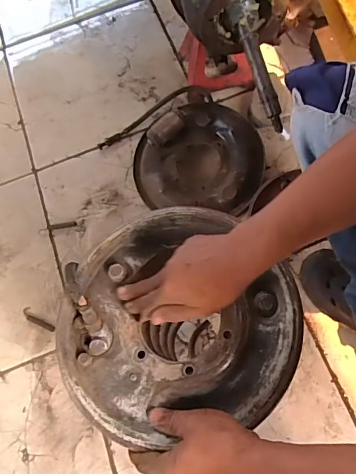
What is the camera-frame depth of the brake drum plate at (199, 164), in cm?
88.8
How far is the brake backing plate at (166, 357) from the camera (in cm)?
47.0
